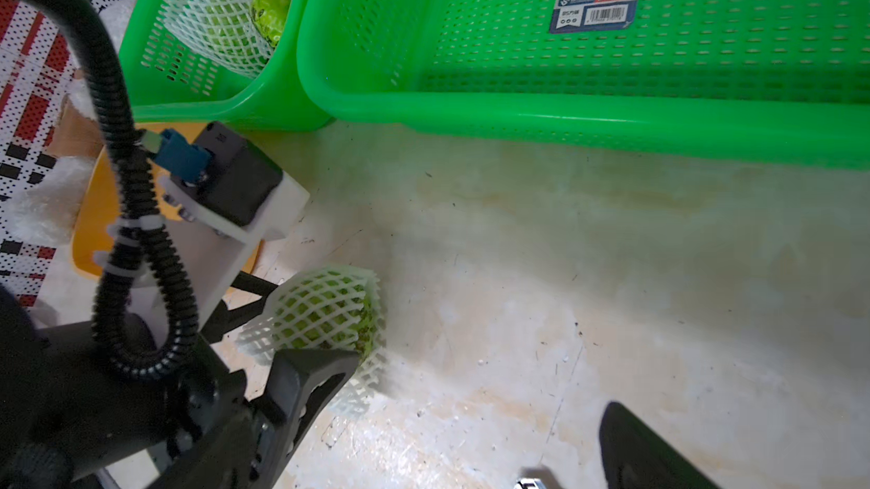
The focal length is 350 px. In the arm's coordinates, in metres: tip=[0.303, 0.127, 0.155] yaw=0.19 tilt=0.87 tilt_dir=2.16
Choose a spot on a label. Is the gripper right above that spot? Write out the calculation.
Label: pixel (595, 7)
Spot straight below the gripper: (516, 389)
Gap right in the image: about 0.076 m
Gap up in the image: about 0.239 m
Image right, in the arm's axes = (cos(yaw), sin(yaw)) = (cos(0.19), sin(0.19)) = (0.982, 0.189)
Image up, in the arm's axes = (-sin(yaw), cos(yaw)) = (-0.189, 0.982)
Move = gap right * image right + gap up * image up = 0.076 * (0.982, 0.189) + 0.239 * (-0.189, 0.982) = (0.029, 0.249) m
Goal = tip + move = (0.303, 0.127) + (0.029, 0.249) = (0.332, 0.376) m
Distance to move = sqrt(0.029^2 + 0.249^2) = 0.251 m
Lined up (within 0.02 m)? 0.251 >= 0.02, so no
